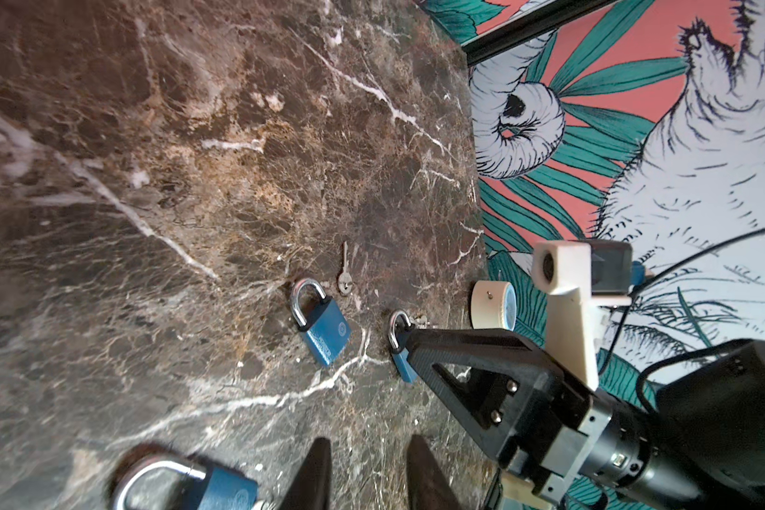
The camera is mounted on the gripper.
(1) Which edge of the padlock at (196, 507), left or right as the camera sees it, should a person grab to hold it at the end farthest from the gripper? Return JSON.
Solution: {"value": "left"}
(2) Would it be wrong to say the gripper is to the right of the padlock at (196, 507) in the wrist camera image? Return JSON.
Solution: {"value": "no"}
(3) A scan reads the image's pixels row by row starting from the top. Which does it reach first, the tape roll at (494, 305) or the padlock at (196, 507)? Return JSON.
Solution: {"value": "the tape roll"}
